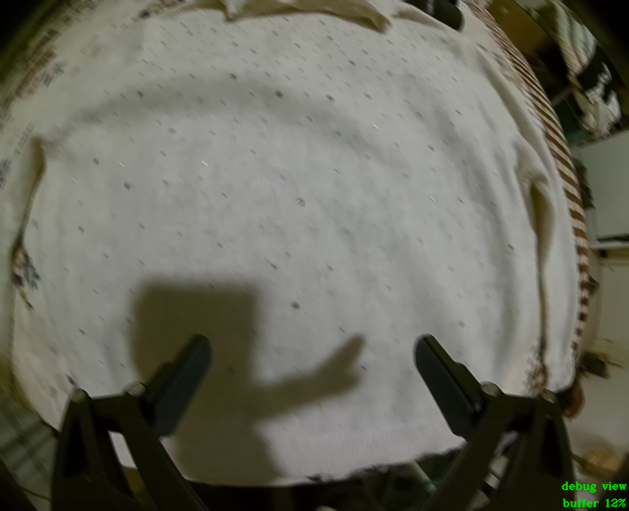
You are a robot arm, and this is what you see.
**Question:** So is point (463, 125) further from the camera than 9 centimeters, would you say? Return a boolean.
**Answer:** True

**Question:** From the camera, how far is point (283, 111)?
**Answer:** Approximately 15.4 centimeters.

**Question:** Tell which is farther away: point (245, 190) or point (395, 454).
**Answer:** It would be point (395, 454).

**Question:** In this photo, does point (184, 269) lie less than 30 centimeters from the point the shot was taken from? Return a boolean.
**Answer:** True

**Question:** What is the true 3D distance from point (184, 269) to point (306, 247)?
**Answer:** My estimate is 8.8 centimeters.

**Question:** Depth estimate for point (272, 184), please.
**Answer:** Estimated at 15.9 centimeters.

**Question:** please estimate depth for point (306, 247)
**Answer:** Approximately 16.6 centimeters.

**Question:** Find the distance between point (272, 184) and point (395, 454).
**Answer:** Close to 27.7 centimeters.

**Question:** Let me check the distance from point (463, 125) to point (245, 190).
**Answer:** Just about 20.9 centimeters.

